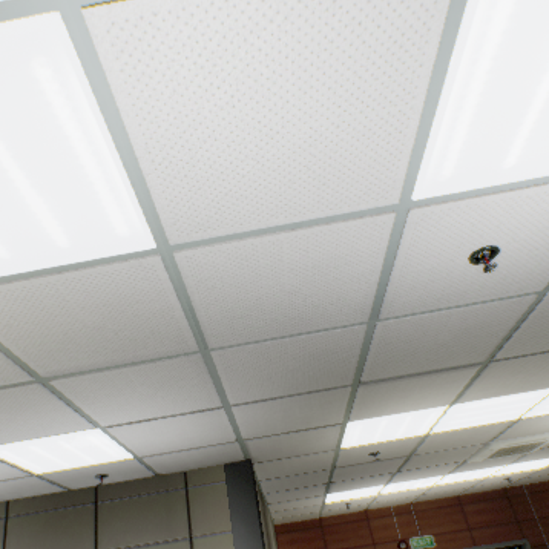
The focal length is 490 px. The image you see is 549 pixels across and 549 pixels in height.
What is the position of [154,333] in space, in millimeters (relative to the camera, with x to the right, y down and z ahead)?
(-654, 326, 2576)

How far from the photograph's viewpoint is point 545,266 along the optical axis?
107 inches

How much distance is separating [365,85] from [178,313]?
1.39 metres

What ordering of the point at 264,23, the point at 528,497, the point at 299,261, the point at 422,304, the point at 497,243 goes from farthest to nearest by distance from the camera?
the point at 528,497 > the point at 422,304 > the point at 497,243 > the point at 299,261 > the point at 264,23

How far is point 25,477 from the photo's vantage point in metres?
4.40

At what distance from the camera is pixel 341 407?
4.16 metres

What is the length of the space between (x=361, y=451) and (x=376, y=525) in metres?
5.78

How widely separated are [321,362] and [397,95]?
202cm

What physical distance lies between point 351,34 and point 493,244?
55.6 inches

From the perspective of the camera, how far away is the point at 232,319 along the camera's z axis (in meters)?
2.60

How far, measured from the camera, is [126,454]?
4304 mm

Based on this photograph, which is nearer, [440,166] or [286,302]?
[440,166]

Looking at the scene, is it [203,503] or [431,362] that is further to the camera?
[203,503]

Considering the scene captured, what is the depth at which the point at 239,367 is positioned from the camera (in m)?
3.13

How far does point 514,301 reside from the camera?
9.91 feet

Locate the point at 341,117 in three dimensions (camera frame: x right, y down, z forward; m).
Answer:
(0.21, -0.50, 1.66)

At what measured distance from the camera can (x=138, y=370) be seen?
9.54ft

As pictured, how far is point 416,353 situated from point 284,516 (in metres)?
7.32

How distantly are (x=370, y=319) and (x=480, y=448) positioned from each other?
15.5 feet

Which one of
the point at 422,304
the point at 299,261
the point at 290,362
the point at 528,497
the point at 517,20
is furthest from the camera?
the point at 528,497

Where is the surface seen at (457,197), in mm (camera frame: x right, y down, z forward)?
(743, -305, 2134)

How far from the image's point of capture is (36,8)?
47.9 inches

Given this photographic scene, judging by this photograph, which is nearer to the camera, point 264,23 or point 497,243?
point 264,23
